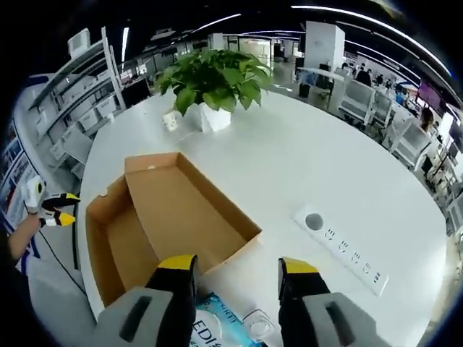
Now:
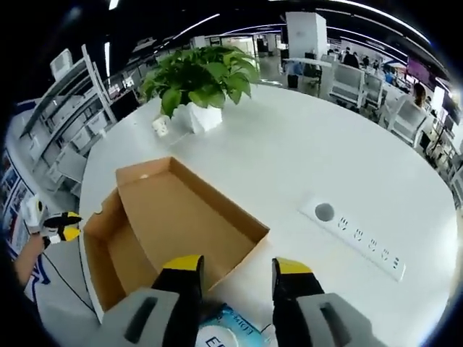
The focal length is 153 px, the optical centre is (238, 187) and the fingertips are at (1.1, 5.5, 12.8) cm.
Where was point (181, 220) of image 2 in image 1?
[182, 212]
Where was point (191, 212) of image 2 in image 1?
[192, 206]
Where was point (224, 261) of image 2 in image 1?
[217, 252]
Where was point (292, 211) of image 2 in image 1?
[285, 217]
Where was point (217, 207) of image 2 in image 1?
[216, 204]
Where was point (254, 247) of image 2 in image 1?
[245, 244]
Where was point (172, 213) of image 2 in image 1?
[175, 205]
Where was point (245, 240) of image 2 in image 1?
[238, 237]
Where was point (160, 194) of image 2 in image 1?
[166, 186]
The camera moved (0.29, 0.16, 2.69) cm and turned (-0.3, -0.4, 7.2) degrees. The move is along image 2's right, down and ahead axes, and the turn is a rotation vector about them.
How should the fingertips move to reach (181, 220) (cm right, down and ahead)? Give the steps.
Same point in image 1: (182, 212)
Lens distortion: small
Without the rotation = (182, 212) rotated by (0.3, 0.4, -7.2) degrees = (187, 218)
Shift in x = 187 − 181 = 6 px, too small to triangulate
Estimated depth ≈ 24.7 cm
Right of the camera ≈ -9.8 cm
Down from the camera ≈ 5.8 cm
From the fingertips = (right, down, depth) − fingertips = (-9.8, 5.8, 24.7) − (1.1, 5.5, 12.8) = (-10.9, 0.3, 11.9) cm
Between the fingers? no
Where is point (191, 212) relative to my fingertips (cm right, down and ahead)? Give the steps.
Same point in image 1: (192, 206)
Lens distortion: small
Without the rotation = (192, 206) rotated by (0.3, 0.4, -7.2) degrees = (196, 211)
Shift in x = 196 − 191 = 5 px, too small to triangulate
Estimated depth ≈ 27.3 cm
Right of the camera ≈ -8.7 cm
Down from the camera ≈ 4.7 cm
From the fingertips = (right, down, depth) − fingertips = (-8.7, 4.7, 27.3) − (1.1, 5.5, 12.8) = (-9.8, -0.8, 14.5) cm
Between the fingers? no
